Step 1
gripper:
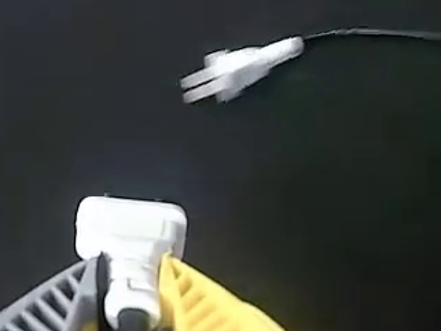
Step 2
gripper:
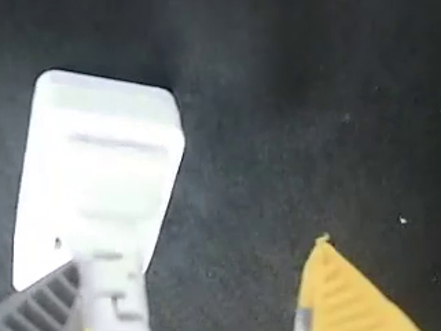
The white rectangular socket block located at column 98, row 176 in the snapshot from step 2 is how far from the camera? Roughly 12.1cm from the viewpoint.
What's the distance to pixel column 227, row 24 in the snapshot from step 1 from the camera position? I'd estimate 33.3cm.
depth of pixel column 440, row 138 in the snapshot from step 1 About 25.4cm from the camera.
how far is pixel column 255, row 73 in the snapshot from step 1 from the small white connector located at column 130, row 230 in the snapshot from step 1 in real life 16.5cm or so.
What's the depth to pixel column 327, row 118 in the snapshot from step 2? Maybe 14.9cm.
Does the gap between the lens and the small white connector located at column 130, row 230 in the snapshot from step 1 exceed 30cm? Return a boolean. false
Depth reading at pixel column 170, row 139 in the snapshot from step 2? That's 12.2cm.
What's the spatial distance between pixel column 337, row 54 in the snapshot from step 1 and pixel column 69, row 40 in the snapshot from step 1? approx 16.7cm
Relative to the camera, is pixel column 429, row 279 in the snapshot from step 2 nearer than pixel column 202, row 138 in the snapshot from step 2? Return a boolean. false
